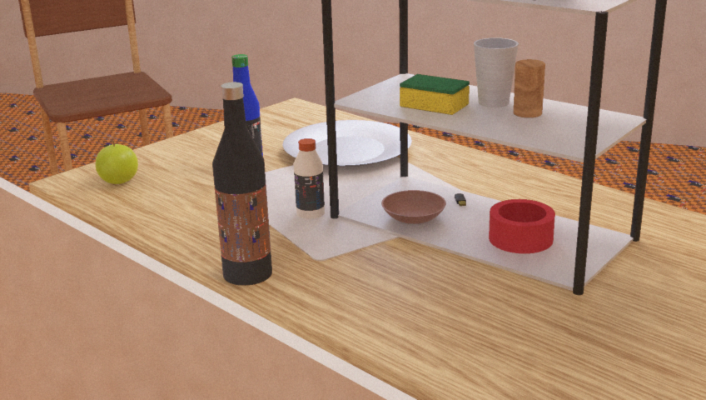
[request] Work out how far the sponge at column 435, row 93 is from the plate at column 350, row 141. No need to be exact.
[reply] 0.5 m
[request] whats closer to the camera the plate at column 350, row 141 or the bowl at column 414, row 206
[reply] the bowl
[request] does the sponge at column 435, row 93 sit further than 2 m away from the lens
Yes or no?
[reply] no
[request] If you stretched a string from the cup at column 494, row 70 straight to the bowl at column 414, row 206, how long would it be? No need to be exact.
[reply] 0.3 m
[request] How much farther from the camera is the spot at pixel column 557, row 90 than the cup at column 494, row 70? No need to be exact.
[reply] 2.7 m
